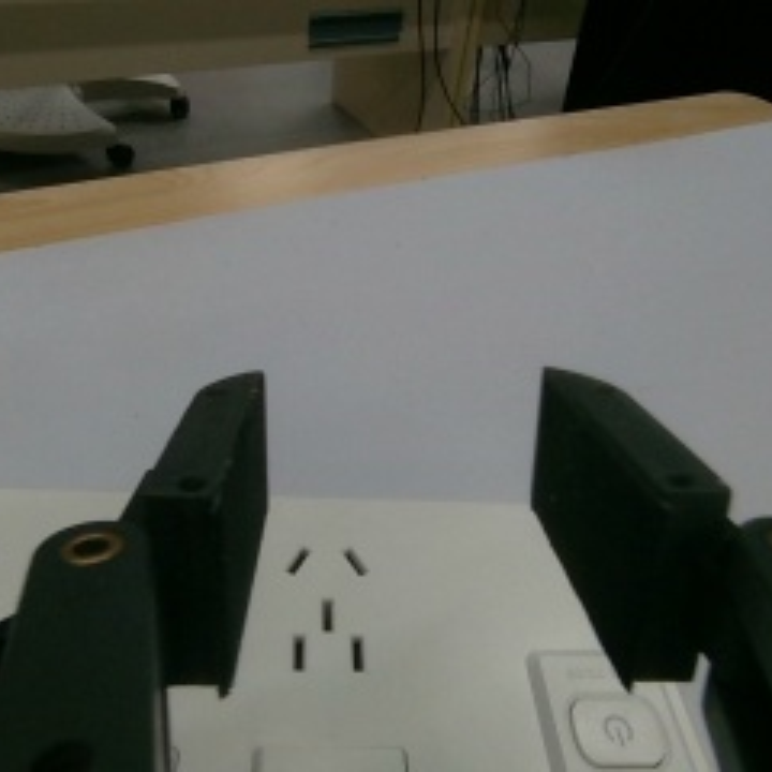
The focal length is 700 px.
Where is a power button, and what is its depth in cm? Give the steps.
Pixel: (619, 728)
Edges: (574, 731), (661, 731)
Span in the image = 661 − 574 = 87 px
Physical span ≈ 1.8 cm
Distance from the camera = focal length × physical span ÷ span in the image = 700 × 1.8 ÷ 87 = 14.5 cm
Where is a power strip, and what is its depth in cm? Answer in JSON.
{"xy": [422, 664], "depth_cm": 15.0}
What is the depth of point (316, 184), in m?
0.400
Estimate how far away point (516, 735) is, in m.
0.140
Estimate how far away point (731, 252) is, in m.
0.345
